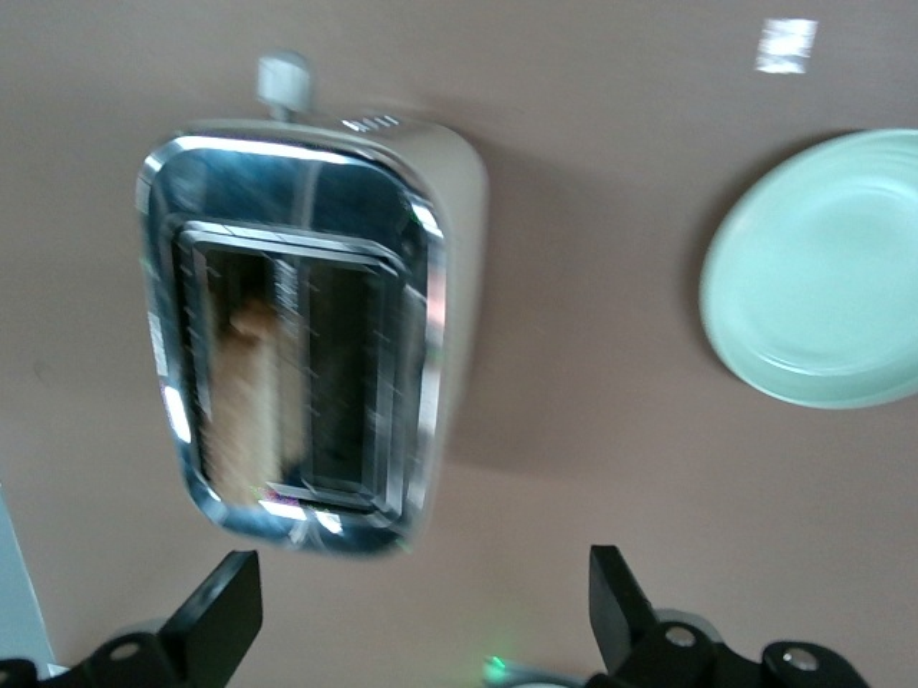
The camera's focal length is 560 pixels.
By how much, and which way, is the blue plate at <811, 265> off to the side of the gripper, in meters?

0.260 m to the right

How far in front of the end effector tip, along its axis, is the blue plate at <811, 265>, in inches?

9.6 in

